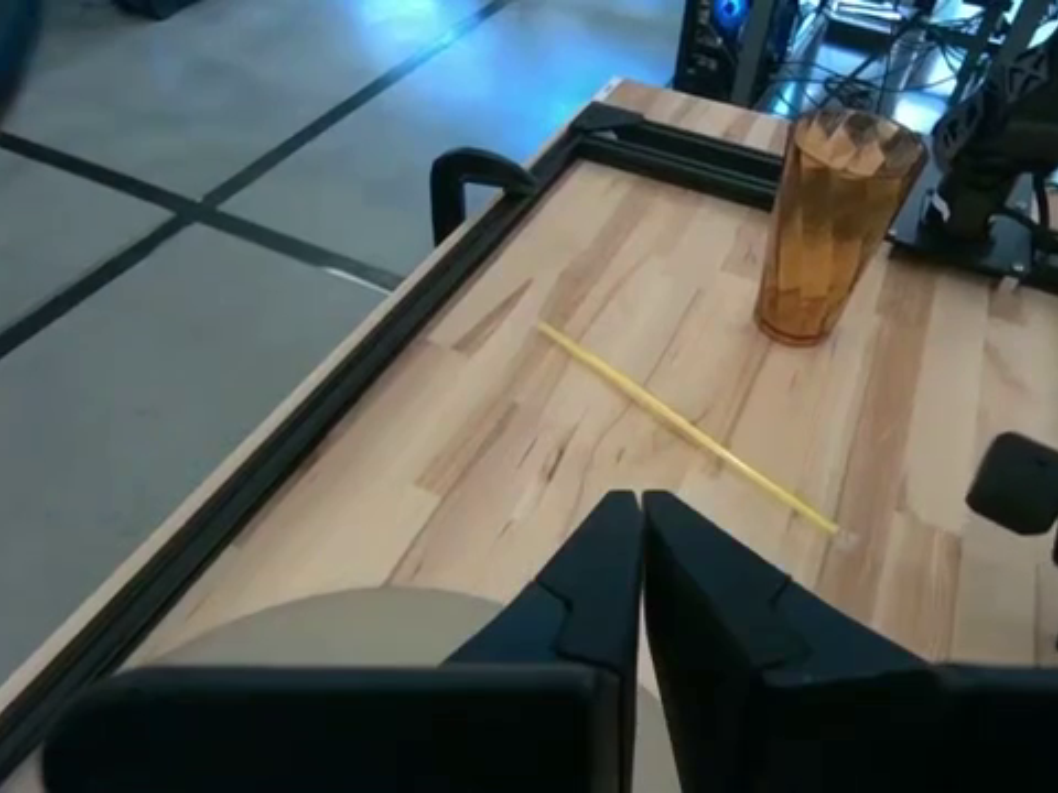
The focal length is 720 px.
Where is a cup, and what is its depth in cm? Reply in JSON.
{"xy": [854, 157], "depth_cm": 44.3}
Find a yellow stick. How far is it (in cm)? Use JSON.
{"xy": [560, 340], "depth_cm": 54.5}
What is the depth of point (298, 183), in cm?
213.9
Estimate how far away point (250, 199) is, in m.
2.07
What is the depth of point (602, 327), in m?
0.56
